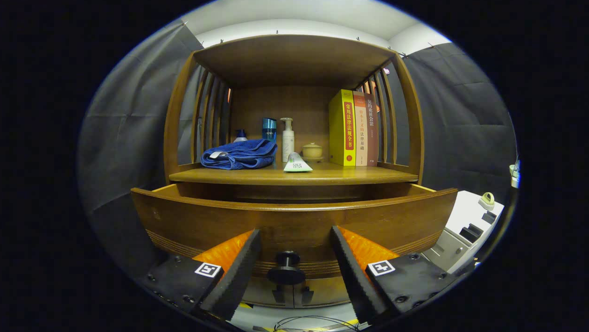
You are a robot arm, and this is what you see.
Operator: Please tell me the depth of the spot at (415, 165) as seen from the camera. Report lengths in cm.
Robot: Around 25.8 cm.
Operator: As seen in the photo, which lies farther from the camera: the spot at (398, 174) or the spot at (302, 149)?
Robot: The spot at (302, 149).
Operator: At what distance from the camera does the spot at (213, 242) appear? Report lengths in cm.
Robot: Around 15.0 cm.
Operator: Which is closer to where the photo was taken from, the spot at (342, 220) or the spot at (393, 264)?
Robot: The spot at (393, 264).
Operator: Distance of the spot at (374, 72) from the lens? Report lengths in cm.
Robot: Around 37.3 cm.
